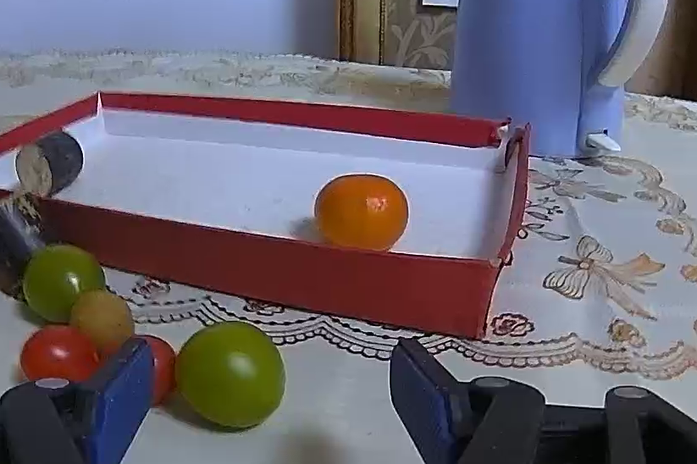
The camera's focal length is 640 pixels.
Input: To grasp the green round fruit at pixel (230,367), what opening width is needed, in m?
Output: 0.035 m
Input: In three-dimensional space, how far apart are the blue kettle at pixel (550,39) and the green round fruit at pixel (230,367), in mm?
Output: 353 mm
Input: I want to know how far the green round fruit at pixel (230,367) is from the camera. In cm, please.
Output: 18.9 cm
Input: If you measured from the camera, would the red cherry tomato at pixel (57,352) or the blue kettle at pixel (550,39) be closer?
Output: the red cherry tomato
